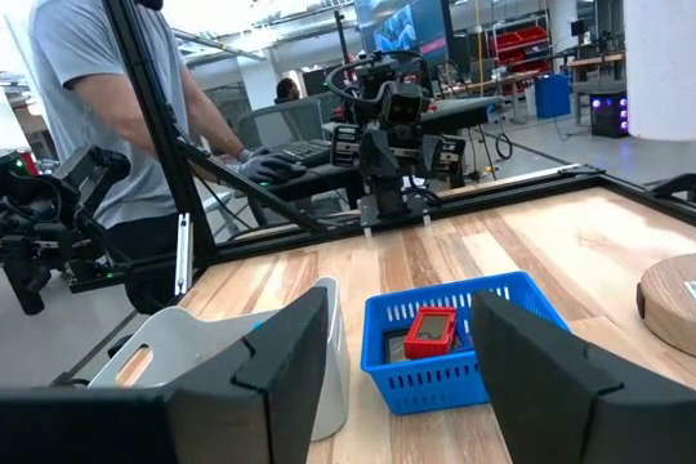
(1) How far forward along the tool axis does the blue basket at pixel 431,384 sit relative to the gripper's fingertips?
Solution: ~0.158 m
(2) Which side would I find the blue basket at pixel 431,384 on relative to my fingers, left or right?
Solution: Right
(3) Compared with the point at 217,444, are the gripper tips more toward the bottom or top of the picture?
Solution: Top
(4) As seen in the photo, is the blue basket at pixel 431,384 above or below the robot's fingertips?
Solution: Below
